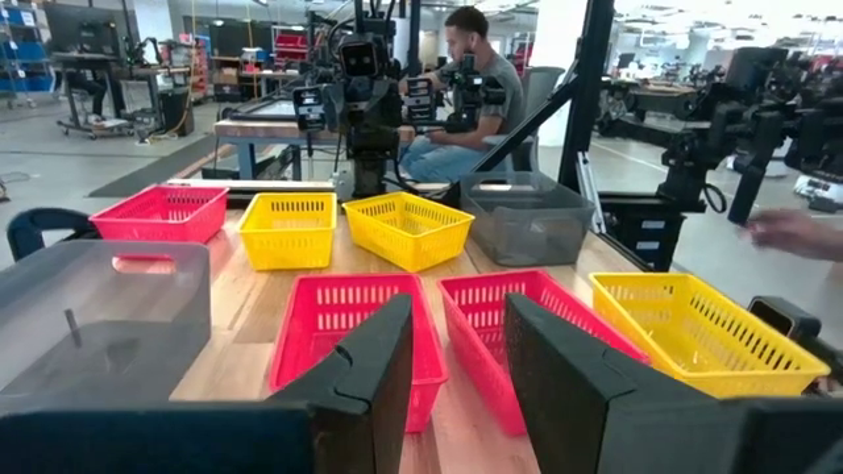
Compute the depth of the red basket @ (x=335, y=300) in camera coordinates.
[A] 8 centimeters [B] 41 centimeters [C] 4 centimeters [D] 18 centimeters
B
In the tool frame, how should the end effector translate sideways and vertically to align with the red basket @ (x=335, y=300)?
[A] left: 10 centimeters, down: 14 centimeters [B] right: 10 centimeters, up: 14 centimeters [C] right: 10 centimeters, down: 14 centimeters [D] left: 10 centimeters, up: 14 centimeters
A
